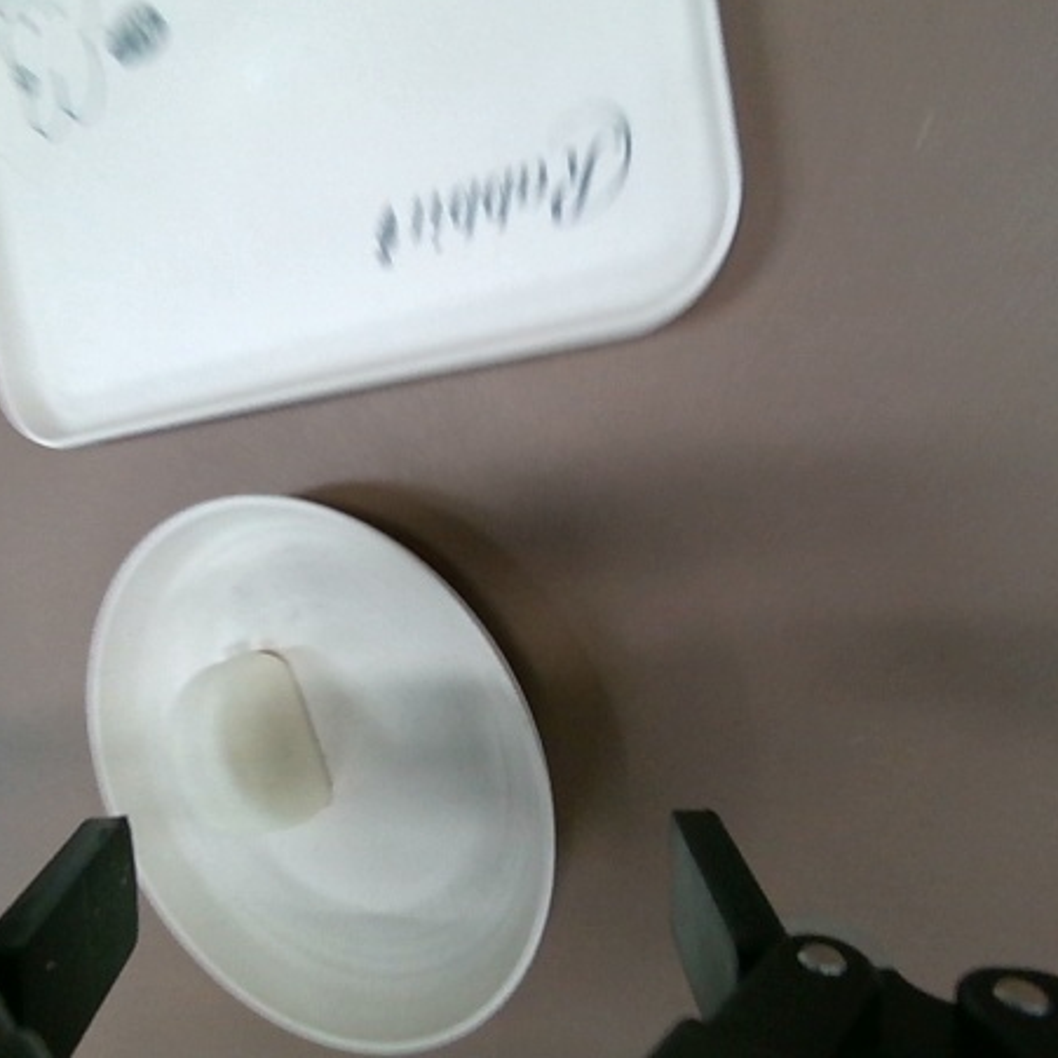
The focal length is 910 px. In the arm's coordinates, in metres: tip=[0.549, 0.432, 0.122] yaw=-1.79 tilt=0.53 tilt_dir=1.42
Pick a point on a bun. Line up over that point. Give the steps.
Bun: pixel (249, 742)
Where the gripper would land: (635, 638)
Error right in the image ~ -0.122 m
Error up in the image ~ -0.044 m
Image right, in the arm's axes = (cos(yaw), sin(yaw)) = (cos(-1.79), sin(-1.79)) = (-0.217, -0.976)
Image up, in the arm's axes = (-sin(yaw), cos(yaw)) = (0.976, -0.217)
Move = error right * image right + error up * image up = -0.122 * (-0.217, -0.976) + (-0.044) * (0.976, -0.217) = (-0.016, 0.129) m
Target = tip + move = (0.549, 0.432) + (-0.016, 0.129) = (0.533, 0.561) m
Length of the move = sqrt((-0.016)**2 + 0.129**2) = 0.130 m
Lined up to begin with (within 0.02 m)? 0.130 >= 0.02, so no
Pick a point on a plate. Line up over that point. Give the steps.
Plate: pixel (409, 873)
Where the gripper would land: (635, 638)
Error right in the image ~ -0.079 m
Error up in the image ~ -0.095 m
Image right, in the arm's axes = (cos(yaw), sin(yaw)) = (cos(-1.79), sin(-1.79)) = (-0.217, -0.976)
Image up, in the arm's axes = (-sin(yaw), cos(yaw)) = (0.976, -0.217)
Move = error right * image right + error up * image up = -0.079 * (-0.217, -0.976) + (-0.095) * (0.976, -0.217) = (-0.076, 0.098) m
Target = tip + move = (0.549, 0.432) + (-0.076, 0.098) = (0.473, 0.530) m
Length of the move = sqrt((-0.076)**2 + 0.098**2) = 0.124 m
Lined up to begin with (within 0.02 m)? 0.124 >= 0.02, so no
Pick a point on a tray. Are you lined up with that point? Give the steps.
Tray: pixel (317, 165)
Where the gripper would land: (635, 638)
Error right in the image ~ -0.107 m
Error up in the image ~ 0.147 m
Image right, in the arm's axes = (cos(yaw), sin(yaw)) = (cos(-1.79), sin(-1.79)) = (-0.217, -0.976)
Image up, in the arm's axes = (-sin(yaw), cos(yaw)) = (0.976, -0.217)
Move = error right * image right + error up * image up = -0.107 * (-0.217, -0.976) + 0.147 * (0.976, -0.217) = (0.167, 0.073) m
Target = tip + move = (0.549, 0.432) + (0.167, 0.073) = (0.716, 0.505) m
Length of the move = sqrt(0.167**2 + 0.073**2) = 0.182 m
Lined up (within 0.02 m)? 0.182 >= 0.02, so no
